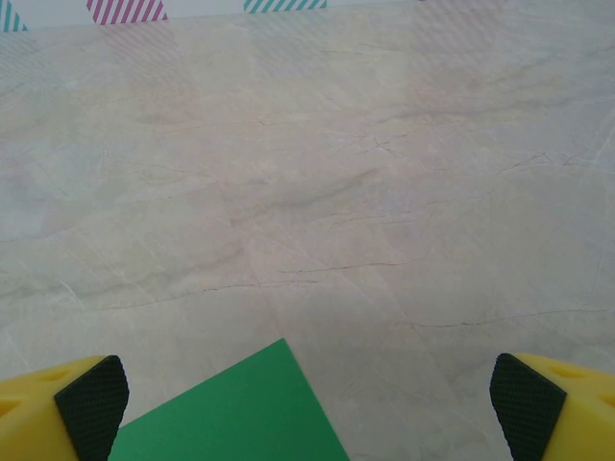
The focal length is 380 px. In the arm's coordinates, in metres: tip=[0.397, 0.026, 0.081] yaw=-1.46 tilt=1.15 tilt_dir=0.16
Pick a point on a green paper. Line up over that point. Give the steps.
Green paper: at (257, 412)
Spot straight below the gripper: (326, 437)
Offset right in the image: about -0.029 m
Offset up in the image: about 0.009 m
Image right, in the arm's axes = (cos(yaw), sin(yaw)) = (cos(-1.46), sin(-1.46)) = (0.111, -0.994)
Image up, in the arm's axes = (-sin(yaw), cos(yaw)) = (0.994, 0.111)
Move = offset right * image right + offset up * image up = -0.029 * (0.111, -0.994) + 0.009 * (0.994, 0.111) = (0.006, 0.030) m
New position = tip + move = (0.397, 0.026) + (0.006, 0.030) = (0.403, 0.056) m
Length of the move = sqrt(0.006^2 + 0.030^2) = 0.031 m
Lined up before moving (within 0.02 m)? 0.031 >= 0.02, so no
